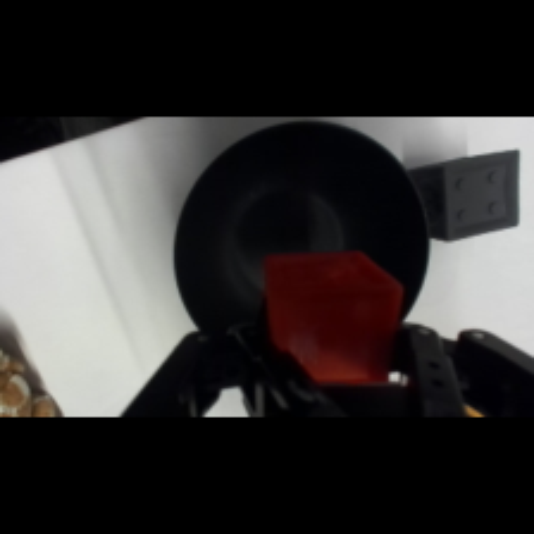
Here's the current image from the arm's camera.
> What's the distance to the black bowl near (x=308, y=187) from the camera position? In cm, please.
I'd estimate 24.8 centimetres.
